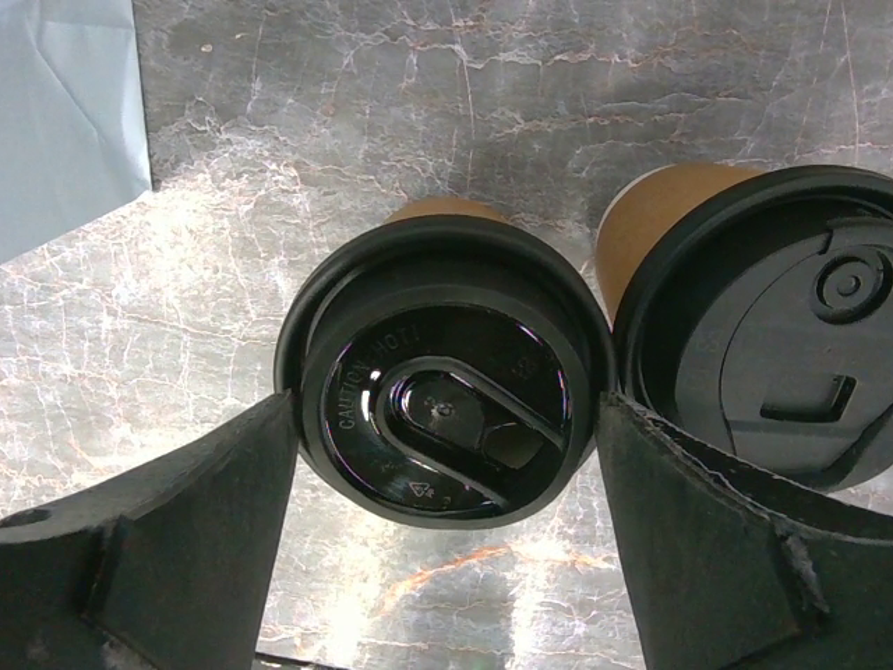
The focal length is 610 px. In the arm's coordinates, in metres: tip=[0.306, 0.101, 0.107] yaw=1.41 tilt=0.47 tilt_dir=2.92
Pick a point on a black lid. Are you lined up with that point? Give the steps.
Black lid: pixel (793, 320)
Spot straight below the gripper: (445, 404)
Offset right in the picture ≈ 0.080 m
Offset up in the picture ≈ 0.023 m
Picture right, in the arm's axes = (cos(yaw), sin(yaw)) = (cos(1.41), sin(1.41)) = (0.160, 0.987)
Picture up, in the arm's axes = (-sin(yaw), cos(yaw)) = (-0.987, 0.160)
Move = offset right × picture right + offset up × picture up = 0.080 × (0.160, 0.987) + 0.023 × (-0.987, 0.160) = (-0.010, 0.083) m
Target = tip + move = (0.306, 0.101) + (-0.010, 0.083) = (0.296, 0.184) m
Distance to move = √((-0.010)² + 0.083²) = 0.084 m
Lined up (within 0.02 m)? 0.084 ≥ 0.02, so no
